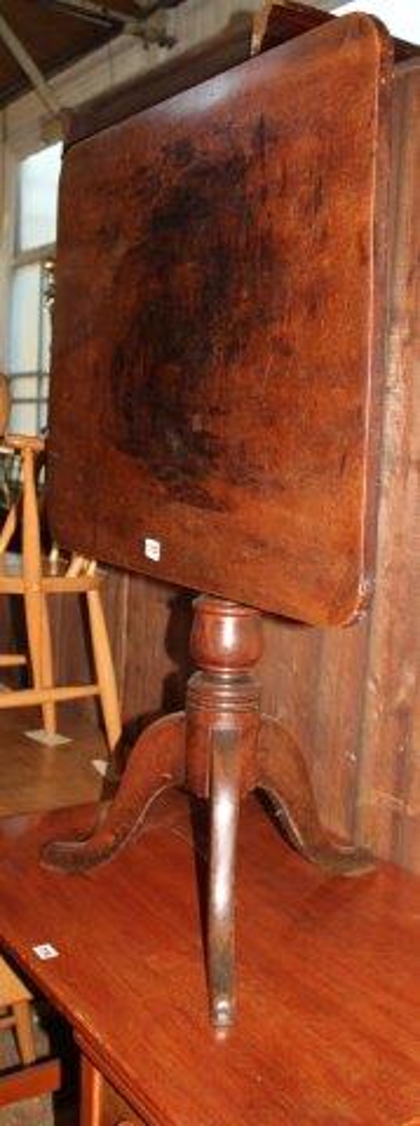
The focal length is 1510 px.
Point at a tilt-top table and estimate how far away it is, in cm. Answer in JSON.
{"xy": [228, 404], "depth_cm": 165.0}
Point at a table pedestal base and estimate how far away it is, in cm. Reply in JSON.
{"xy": [217, 775], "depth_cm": 170.9}
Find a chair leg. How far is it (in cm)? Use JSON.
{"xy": [104, 669], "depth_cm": 267.1}
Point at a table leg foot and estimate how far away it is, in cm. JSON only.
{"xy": [224, 876], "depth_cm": 167.8}
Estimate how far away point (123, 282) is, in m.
1.815
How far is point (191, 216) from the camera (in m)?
1.703
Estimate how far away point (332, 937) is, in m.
1.795
